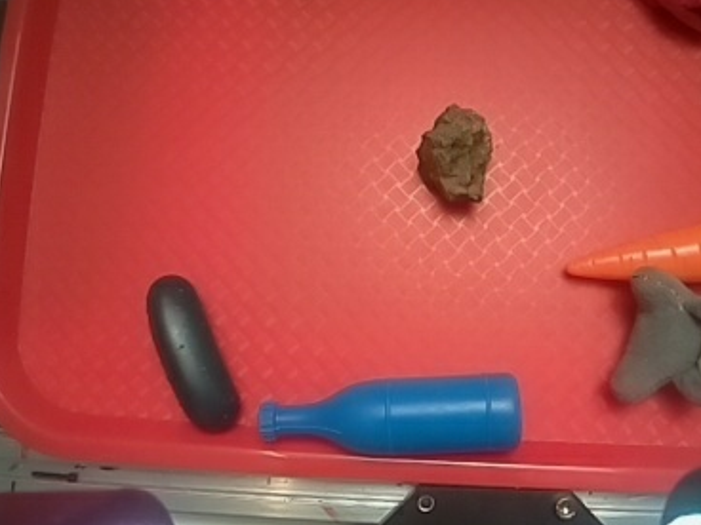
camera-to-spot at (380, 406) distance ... 28 centimetres.
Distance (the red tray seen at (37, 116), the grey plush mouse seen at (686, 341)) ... 35 centimetres.
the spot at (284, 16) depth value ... 34 centimetres.
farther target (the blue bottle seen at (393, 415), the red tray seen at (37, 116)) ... The red tray.
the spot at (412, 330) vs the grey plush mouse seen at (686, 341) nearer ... The grey plush mouse seen at (686, 341).
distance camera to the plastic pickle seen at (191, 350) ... 30 centimetres.
